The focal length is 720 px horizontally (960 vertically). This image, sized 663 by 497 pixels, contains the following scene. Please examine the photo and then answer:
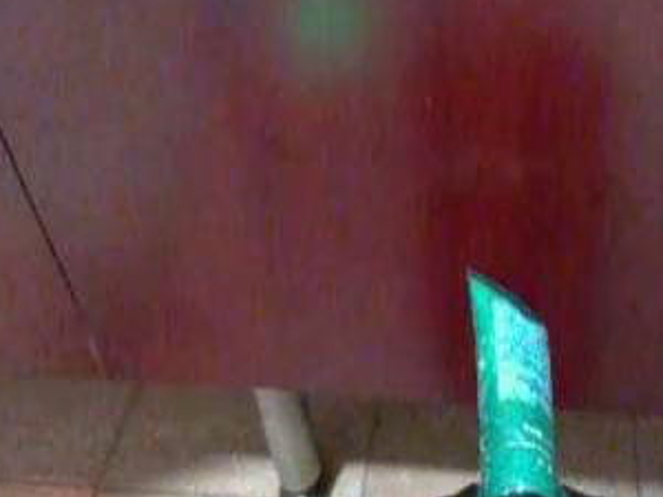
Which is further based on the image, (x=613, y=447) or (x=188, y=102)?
(x=613, y=447)

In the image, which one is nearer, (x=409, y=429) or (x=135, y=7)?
(x=135, y=7)

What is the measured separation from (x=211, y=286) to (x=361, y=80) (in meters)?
0.197

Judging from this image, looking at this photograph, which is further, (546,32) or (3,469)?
(3,469)

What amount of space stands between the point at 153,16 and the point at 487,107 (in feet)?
0.693

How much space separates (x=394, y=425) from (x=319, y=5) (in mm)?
496

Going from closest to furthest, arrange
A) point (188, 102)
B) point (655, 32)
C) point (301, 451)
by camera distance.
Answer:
point (655, 32) < point (188, 102) < point (301, 451)

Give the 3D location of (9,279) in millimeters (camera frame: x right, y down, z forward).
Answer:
(-251, 20, 636)

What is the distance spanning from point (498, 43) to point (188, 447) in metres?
0.601

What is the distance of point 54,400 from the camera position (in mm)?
989

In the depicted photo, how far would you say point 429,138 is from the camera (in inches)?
18.54

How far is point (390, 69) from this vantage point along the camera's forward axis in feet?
1.490

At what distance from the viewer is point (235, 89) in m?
0.490

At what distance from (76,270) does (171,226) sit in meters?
0.098

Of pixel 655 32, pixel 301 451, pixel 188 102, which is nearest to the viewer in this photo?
pixel 655 32

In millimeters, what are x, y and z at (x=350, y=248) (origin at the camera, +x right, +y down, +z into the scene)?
(15, 0, 536)

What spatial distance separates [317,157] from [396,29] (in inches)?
3.77

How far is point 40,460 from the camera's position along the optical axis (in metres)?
0.924

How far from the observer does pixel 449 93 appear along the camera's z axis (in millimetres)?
451

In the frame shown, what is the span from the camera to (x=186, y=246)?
57.4 cm

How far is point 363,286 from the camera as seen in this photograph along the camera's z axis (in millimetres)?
552

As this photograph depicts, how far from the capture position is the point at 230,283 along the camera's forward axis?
1.919ft

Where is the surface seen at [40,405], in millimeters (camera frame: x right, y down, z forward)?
(-354, 149, 981)
